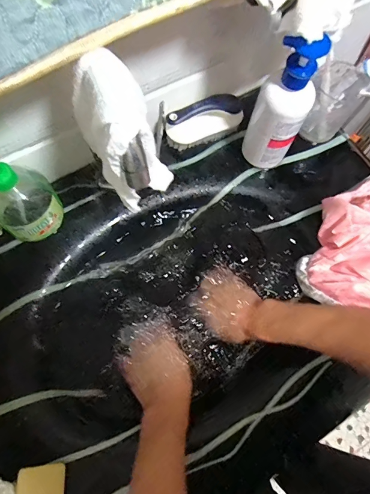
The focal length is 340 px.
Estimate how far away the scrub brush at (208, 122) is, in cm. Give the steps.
Edges: (166, 138), (242, 106)
Physical span across the line of sight ≈ 13.3 cm
Span in the image = √((242 − 166)² + (138 − 106)²) = 82 px
Depth = focal length × physical span / span in the image = 340 × 13.3 / 82 = 55.1 cm
